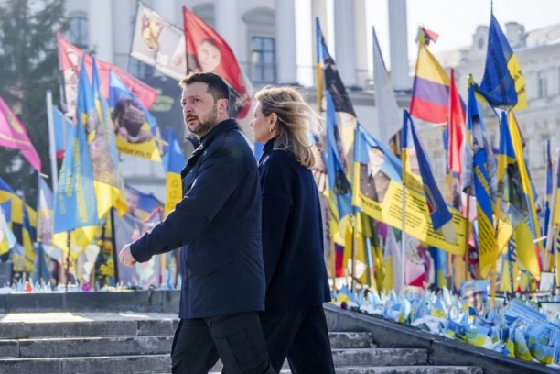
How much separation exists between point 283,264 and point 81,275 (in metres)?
12.7

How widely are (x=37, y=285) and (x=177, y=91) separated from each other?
76.7 feet

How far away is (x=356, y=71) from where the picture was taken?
47531 mm

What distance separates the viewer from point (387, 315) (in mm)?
9969

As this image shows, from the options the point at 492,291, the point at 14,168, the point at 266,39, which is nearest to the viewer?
the point at 492,291

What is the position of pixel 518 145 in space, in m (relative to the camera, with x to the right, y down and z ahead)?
(2.68, -0.47, 15.84)

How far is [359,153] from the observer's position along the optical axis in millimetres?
16141

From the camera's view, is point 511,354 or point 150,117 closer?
point 511,354

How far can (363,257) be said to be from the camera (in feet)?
60.6

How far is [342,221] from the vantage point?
16.6 m

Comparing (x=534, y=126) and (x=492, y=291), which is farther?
(x=534, y=126)

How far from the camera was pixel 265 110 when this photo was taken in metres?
6.28

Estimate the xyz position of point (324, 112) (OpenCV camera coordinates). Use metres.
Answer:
(0.55, -0.92, 17.47)

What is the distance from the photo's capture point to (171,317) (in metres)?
9.88

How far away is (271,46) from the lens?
50781mm

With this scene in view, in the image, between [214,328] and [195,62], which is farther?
[195,62]

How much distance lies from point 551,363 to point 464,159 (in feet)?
21.3

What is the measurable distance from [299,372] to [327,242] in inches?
469

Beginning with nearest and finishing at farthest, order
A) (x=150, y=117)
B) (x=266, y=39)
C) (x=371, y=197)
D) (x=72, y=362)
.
(x=72, y=362), (x=371, y=197), (x=150, y=117), (x=266, y=39)

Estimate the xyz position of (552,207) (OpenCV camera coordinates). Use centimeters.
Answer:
(334, 25, 1728)

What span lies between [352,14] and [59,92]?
13.3 m

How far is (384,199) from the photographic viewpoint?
50.0 ft

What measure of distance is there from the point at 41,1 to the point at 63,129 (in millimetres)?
24295
